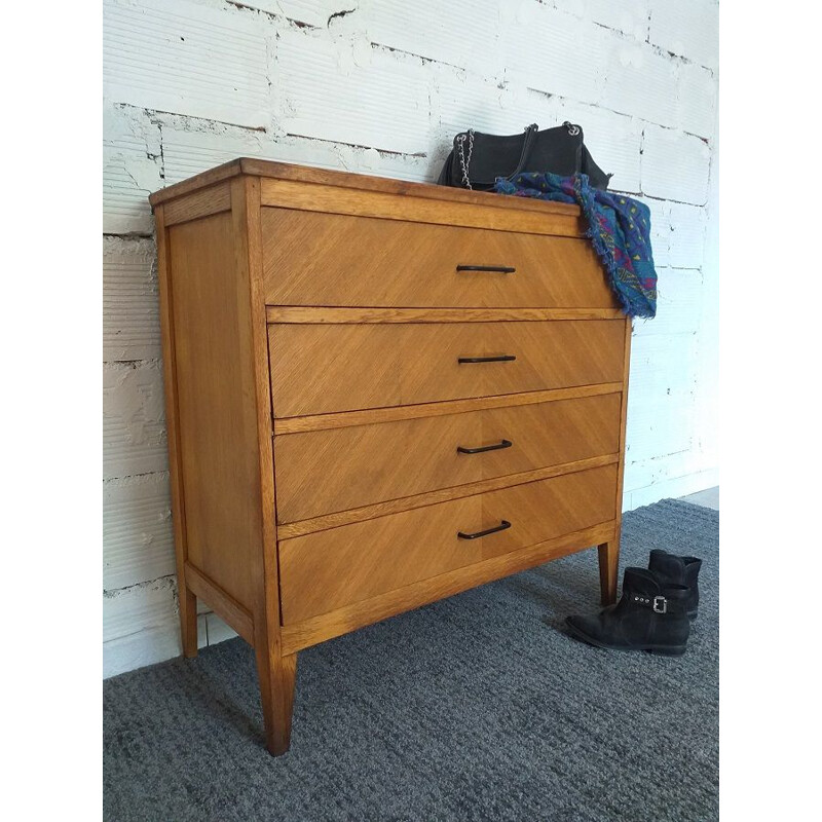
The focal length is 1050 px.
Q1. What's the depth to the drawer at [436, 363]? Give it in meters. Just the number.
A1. 2.097

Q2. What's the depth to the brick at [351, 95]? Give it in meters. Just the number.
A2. 2.431

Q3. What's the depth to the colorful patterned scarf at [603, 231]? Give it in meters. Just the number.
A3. 2.320

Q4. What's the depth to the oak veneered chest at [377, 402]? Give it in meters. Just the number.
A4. 2.026

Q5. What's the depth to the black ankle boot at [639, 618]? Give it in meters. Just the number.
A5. 2.302

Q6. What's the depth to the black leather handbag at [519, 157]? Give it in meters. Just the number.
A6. 2.452

